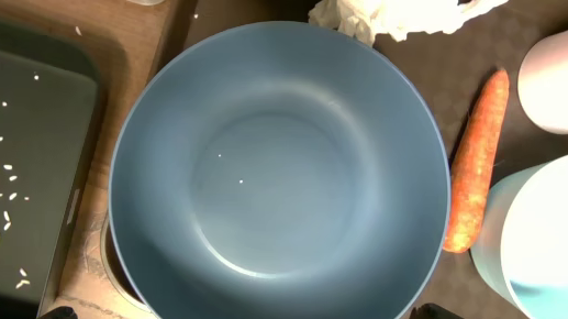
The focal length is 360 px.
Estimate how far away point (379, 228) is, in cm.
24.7
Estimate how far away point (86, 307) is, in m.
0.248
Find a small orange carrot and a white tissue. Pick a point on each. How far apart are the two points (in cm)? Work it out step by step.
Small orange carrot: at (474, 164), depth ≈ 24.4 cm
White tissue: at (364, 18), depth ≈ 23.5 cm
Gap across the image ≈ 12.4 cm
Depth gap = 24.4 - 23.5 = 0.9 cm
Straight-line distance = sqrt(gap across the image^2 + depth gap^2) = sqrt(12.4^2 + 0.9^2) = 12.4 cm
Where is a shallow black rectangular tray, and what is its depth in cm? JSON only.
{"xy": [46, 121], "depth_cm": 23.8}
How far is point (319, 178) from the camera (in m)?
0.255
